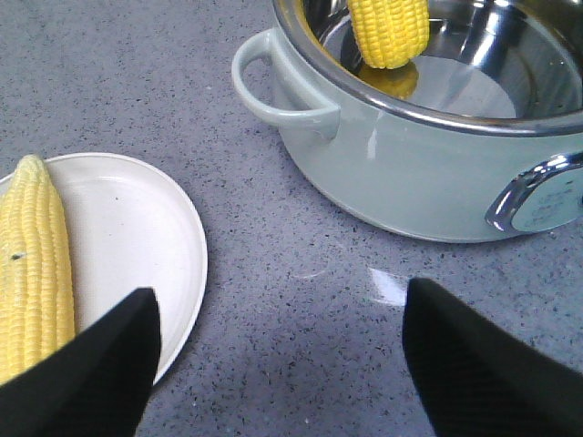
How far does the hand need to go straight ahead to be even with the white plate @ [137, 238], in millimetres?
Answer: 197mm
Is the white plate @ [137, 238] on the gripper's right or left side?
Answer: left
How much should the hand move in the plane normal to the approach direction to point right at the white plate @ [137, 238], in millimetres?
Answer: left: 101mm; down: 76mm
